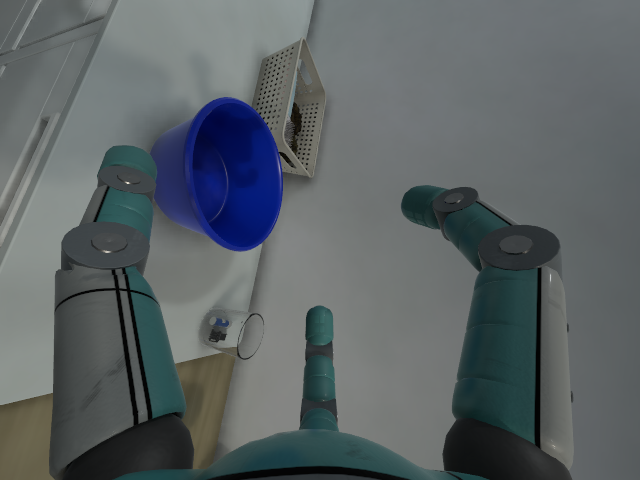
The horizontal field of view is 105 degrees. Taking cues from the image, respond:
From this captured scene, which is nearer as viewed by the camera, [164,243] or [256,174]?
[164,243]

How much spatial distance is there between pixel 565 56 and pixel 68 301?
834mm

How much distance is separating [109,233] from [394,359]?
1.664 ft

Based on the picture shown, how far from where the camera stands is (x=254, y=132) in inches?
16.33

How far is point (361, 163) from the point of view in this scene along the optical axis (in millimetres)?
602

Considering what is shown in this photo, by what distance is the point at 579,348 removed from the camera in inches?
15.51

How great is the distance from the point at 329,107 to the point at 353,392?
0.691 metres

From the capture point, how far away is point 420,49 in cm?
63.3

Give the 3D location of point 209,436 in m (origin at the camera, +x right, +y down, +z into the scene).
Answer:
(-0.229, 0.407, 0.511)

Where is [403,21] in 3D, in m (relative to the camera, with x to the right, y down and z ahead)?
(0.228, -0.597, 0.674)

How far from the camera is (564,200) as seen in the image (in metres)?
0.452

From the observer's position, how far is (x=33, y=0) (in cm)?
40.4

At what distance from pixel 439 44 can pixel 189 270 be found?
2.557ft

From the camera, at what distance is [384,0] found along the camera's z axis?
71.5cm

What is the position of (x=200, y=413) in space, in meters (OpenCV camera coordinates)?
(-0.234, 0.340, 0.483)

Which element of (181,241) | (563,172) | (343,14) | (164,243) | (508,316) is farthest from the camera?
(343,14)

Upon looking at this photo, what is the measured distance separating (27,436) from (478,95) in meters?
0.898

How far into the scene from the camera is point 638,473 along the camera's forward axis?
342 mm

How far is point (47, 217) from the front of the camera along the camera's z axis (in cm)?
25.0

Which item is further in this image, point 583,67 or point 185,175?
point 583,67

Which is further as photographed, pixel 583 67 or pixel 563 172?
pixel 583 67

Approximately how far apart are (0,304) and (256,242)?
267mm

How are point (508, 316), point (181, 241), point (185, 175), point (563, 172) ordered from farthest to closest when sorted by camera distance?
1. point (563, 172)
2. point (181, 241)
3. point (185, 175)
4. point (508, 316)
